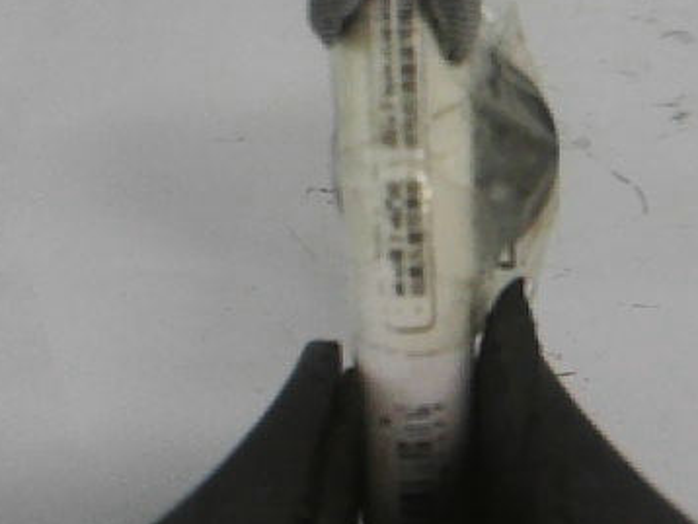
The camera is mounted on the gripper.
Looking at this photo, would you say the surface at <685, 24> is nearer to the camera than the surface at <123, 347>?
yes

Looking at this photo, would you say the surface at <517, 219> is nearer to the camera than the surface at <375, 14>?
no

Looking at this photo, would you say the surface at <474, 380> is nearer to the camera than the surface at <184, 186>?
yes

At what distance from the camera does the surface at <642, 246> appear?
about 0.224 m

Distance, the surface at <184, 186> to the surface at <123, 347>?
about 0.053 m

